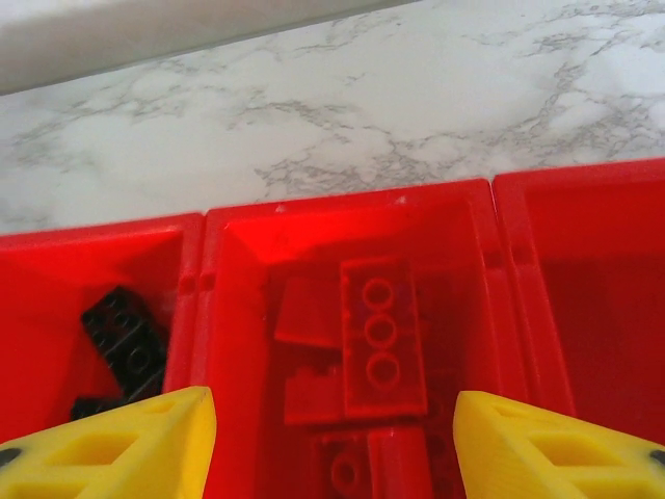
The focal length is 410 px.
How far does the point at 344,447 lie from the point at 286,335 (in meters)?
0.056

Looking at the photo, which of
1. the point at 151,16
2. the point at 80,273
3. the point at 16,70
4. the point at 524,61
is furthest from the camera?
the point at 16,70

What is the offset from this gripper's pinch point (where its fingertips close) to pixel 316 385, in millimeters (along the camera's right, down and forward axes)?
(-8, 24, 93)

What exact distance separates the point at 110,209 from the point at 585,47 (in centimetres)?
34.4

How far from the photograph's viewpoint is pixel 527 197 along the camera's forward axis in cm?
15.5

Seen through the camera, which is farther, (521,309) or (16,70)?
(16,70)

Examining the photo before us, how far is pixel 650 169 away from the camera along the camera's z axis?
0.486 feet

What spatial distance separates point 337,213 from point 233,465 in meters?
0.108

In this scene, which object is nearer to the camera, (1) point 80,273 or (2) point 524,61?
(1) point 80,273

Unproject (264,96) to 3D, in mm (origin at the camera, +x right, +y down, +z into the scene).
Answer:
(-51, -117, 305)

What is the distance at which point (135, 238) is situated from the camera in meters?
0.186

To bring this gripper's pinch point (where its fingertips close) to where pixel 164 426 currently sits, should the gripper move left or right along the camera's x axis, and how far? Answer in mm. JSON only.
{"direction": "left", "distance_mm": 30}

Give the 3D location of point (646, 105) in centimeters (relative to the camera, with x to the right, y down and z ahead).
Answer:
(18.7, -8.8, 24.1)

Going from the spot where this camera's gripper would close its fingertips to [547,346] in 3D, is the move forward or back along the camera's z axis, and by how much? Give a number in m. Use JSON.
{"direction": "forward", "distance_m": 0.040}

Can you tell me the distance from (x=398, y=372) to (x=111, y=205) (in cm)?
24.5

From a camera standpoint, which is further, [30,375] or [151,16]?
[151,16]

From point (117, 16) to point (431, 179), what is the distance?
289 millimetres

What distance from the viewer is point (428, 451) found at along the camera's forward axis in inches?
6.95

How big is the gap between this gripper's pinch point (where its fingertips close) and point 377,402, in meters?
0.072

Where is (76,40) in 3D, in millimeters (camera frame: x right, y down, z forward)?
(-219, -182, 347)

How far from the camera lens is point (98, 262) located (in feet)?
0.685

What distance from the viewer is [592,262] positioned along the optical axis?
0.204m

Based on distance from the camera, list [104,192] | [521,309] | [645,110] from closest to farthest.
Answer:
[521,309] → [645,110] → [104,192]

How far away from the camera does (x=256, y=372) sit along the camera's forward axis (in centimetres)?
19.3

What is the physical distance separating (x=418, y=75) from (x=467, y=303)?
0.182 m

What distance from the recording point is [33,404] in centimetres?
21.0

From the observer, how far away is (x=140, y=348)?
0.724 ft
